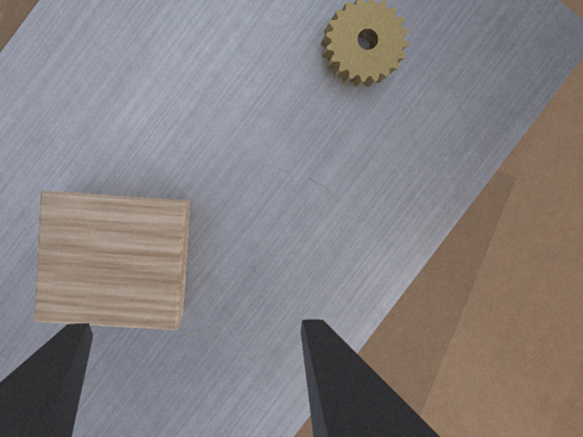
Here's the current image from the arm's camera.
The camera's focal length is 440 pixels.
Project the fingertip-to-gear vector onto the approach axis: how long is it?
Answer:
Around 12.1 centimeters to go.
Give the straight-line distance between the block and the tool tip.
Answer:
It's 6.4 centimeters.
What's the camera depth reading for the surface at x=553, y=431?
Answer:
About 20.3 centimeters from the camera.
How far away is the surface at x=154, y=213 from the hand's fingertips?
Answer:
I'd put it at 6.3 centimeters.
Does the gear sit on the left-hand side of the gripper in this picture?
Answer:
no
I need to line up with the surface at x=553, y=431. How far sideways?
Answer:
About 15.8 centimeters to the right.
